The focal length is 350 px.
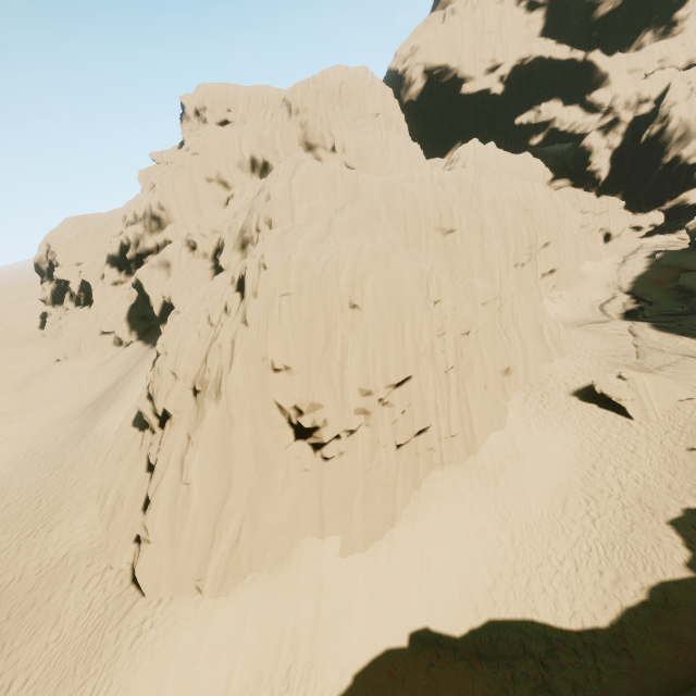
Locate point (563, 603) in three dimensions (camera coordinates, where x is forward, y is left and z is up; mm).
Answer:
(11945, -7410, -8754)

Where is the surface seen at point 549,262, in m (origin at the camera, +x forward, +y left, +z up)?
(32.38, -18.77, 7.94)

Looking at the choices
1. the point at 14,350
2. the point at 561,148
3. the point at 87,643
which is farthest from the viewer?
the point at 561,148

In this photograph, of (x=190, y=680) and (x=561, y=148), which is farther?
(x=561, y=148)

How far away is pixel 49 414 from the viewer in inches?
1019

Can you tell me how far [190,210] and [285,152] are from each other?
12.2 m

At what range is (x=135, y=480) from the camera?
16.2 m

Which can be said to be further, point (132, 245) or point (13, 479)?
point (132, 245)

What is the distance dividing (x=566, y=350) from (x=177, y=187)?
1489 inches

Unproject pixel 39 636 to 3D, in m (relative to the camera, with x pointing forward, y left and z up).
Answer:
(11.69, 10.35, -9.70)

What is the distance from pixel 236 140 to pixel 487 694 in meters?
43.2

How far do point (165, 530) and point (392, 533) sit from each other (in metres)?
8.19

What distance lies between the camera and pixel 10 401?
28.6 meters

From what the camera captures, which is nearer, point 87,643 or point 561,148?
point 87,643

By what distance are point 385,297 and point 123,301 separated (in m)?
38.3

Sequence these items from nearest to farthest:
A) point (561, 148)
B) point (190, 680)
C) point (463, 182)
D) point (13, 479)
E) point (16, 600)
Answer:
point (190, 680)
point (16, 600)
point (13, 479)
point (463, 182)
point (561, 148)

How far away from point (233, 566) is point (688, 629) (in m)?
14.2

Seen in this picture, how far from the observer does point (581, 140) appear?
138ft

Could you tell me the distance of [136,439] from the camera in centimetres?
1833

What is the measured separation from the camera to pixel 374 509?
1335 centimetres

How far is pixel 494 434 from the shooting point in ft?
59.6

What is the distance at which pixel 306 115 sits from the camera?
37844 mm

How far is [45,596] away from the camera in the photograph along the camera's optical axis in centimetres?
1277
